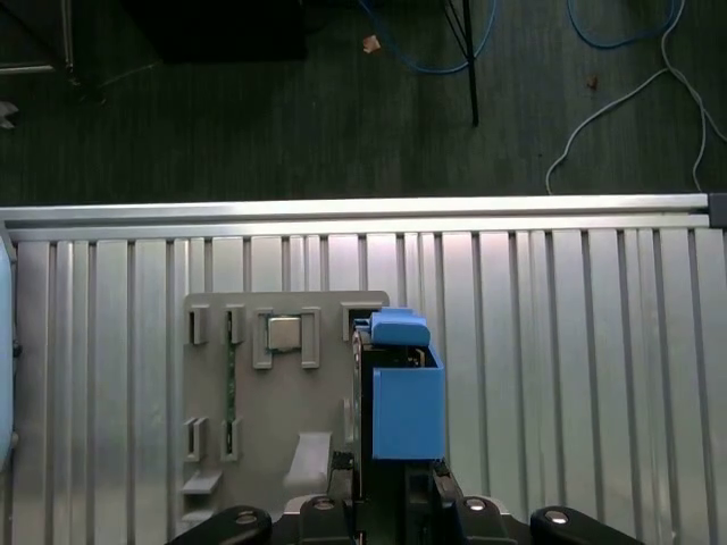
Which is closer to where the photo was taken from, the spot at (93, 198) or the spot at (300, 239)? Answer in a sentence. Weighing the spot at (93, 198) against the spot at (300, 239) for camera distance, the nearer is the spot at (300, 239).
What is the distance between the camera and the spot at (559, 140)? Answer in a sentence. From where the picture was taken, the spot at (559, 140) is about 1327 millimeters away.
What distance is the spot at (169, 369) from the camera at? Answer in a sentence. The z-distance from the camera to the spot at (169, 369) is 448 millimeters.
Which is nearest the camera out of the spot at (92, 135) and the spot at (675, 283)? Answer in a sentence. Between the spot at (675, 283) and the spot at (92, 135), the nearer to the camera turns out to be the spot at (675, 283).
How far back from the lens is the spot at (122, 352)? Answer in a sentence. The range from the camera to the spot at (122, 352) is 448 millimeters.
